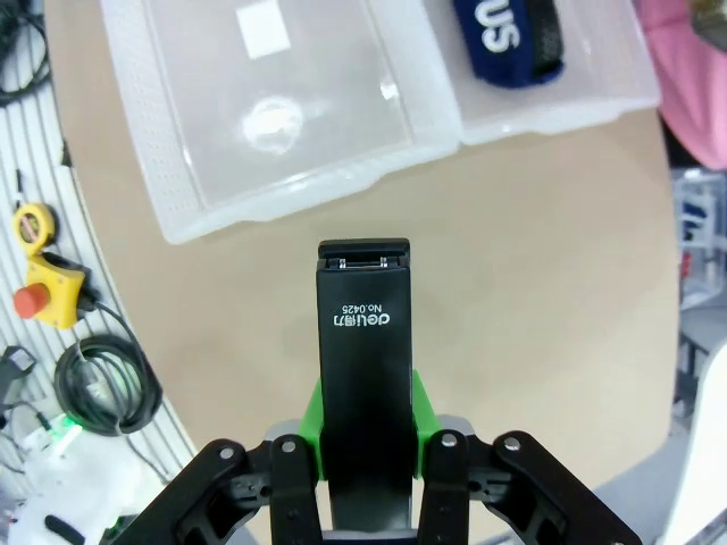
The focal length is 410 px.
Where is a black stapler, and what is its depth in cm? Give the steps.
Pixel: (364, 342)
Edges: (321, 386), (412, 384)
Size in pixels = sqrt((412 - 321)**2 + (386 - 384)**2) = 91 px
Real size ~ 2.5 cm
Distance = focal length * real size / size in pixels = 410 * 2.5 / 91 = 11.3 cm
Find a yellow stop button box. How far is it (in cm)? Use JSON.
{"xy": [46, 278], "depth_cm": 39.7}
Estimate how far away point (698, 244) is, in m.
1.36
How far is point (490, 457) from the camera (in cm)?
10.1
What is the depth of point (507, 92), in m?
0.33
